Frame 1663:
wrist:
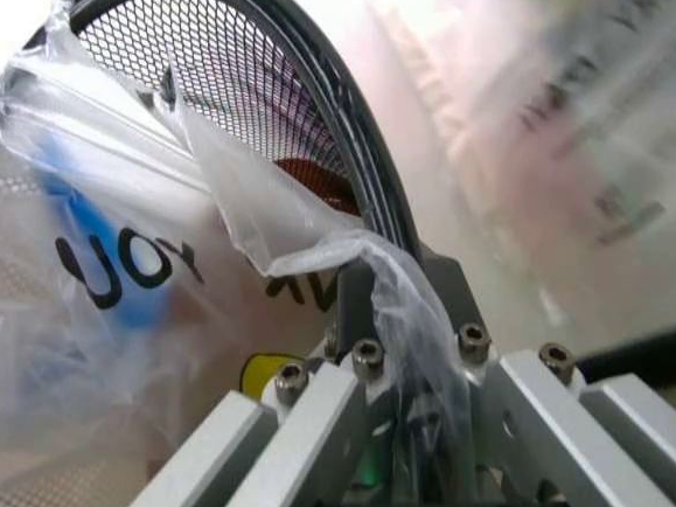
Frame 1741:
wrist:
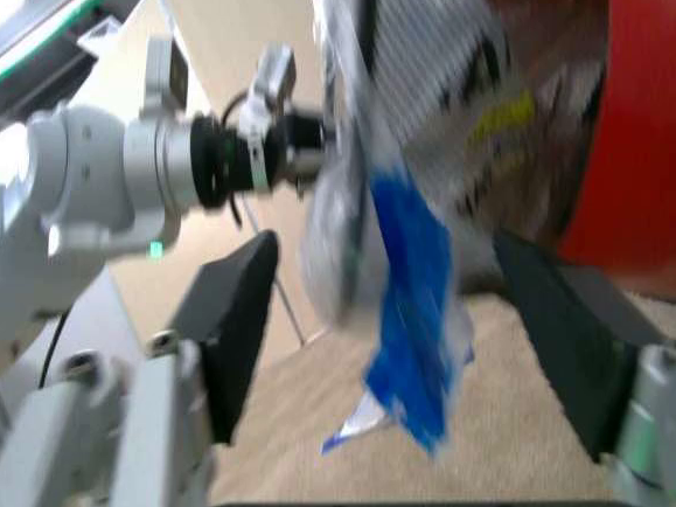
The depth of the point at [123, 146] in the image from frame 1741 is 13.5 in.
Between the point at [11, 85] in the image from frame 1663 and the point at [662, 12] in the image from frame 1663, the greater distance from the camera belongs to the point at [662, 12] in the image from frame 1663.
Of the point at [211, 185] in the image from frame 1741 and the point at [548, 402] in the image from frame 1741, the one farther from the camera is the point at [548, 402] in the image from frame 1741.
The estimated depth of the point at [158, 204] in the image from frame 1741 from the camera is 13.7 in.
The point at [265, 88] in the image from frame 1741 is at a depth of 13.1 in.
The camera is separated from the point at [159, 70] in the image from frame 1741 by 13.5 in.
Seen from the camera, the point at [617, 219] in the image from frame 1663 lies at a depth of 9.4 in.
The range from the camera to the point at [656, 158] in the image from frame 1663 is 8.9 in.
